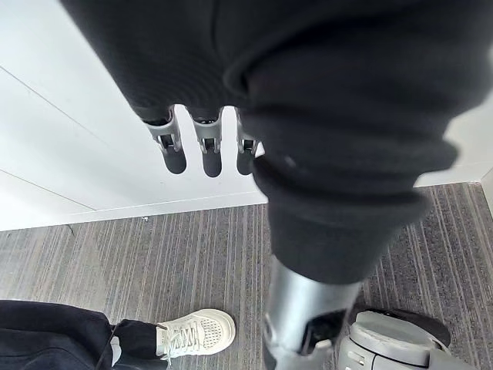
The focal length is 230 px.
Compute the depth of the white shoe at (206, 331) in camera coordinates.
Roughly 59.2 centimetres

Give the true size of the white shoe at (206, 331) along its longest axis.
Roughly 18.8 centimetres

